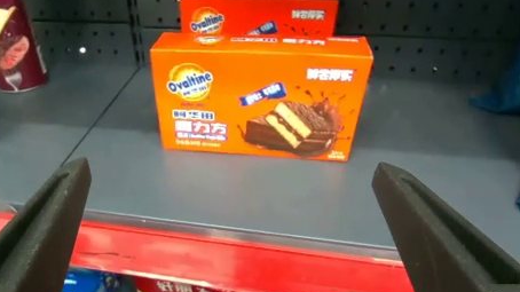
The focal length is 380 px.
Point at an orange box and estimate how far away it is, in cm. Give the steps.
Location: (261, 93)
Edges: (155, 94), (362, 99)
Apparent size = sqrt((362 - 155)**2 + (99 - 94)**2) = 207 px
Physical size ~ 17.9 cm
Depth = focal length * physical size / apparent size = 380 * 17.9 / 207 = 32.9 cm
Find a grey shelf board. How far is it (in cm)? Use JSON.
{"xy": [290, 200], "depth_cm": 31.3}
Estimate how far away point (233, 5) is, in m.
0.43
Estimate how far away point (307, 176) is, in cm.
33.9
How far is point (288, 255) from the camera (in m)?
0.27
